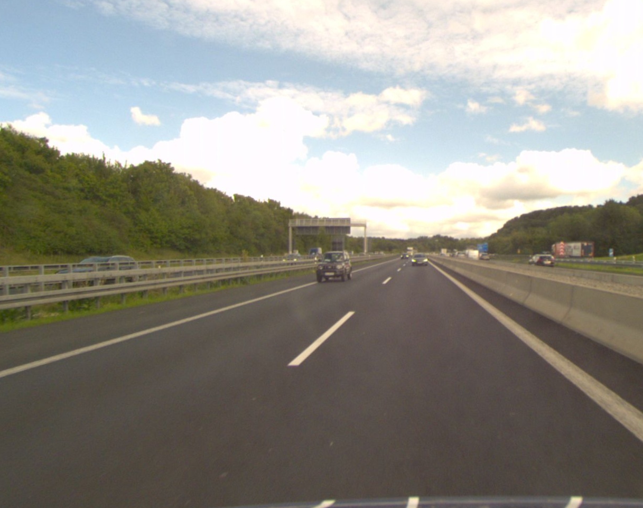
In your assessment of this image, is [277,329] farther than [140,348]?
Yes

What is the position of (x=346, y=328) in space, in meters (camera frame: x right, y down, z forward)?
(0.66, 1.65, 10.78)

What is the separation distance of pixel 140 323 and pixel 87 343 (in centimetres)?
277

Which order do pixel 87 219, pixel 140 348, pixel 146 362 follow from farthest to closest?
1. pixel 87 219
2. pixel 140 348
3. pixel 146 362

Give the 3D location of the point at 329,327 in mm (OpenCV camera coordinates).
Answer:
(289, 1648, 10900)

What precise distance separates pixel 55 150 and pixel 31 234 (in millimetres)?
15861

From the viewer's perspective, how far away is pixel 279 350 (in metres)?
8.74

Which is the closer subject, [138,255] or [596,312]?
[596,312]

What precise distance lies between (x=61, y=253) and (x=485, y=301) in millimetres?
41868

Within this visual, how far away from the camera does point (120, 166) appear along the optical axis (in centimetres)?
6898

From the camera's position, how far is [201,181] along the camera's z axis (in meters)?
82.0

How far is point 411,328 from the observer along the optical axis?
1034cm

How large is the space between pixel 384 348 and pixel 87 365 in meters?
4.77

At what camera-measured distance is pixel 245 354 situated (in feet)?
28.2

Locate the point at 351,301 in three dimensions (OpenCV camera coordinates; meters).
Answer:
(1.20, 1.63, 16.66)

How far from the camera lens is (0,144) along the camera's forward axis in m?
48.2

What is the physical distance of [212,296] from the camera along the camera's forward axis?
2092cm

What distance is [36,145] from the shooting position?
54.9 m

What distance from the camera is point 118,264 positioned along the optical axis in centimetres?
2148

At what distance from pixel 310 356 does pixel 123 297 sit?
1161 centimetres

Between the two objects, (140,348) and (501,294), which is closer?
(140,348)

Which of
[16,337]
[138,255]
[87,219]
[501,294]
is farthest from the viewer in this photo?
[138,255]

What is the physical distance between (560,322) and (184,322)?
30.3 ft
